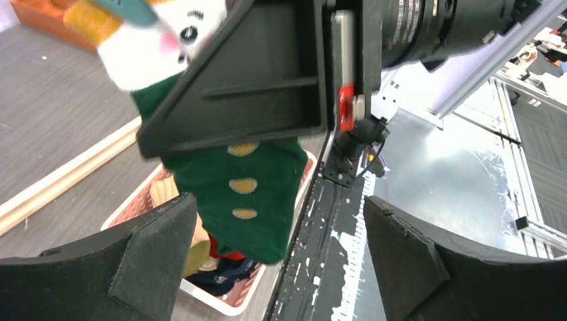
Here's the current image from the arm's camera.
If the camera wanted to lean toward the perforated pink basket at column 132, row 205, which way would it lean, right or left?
Left.
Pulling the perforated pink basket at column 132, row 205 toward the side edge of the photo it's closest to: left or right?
Left.
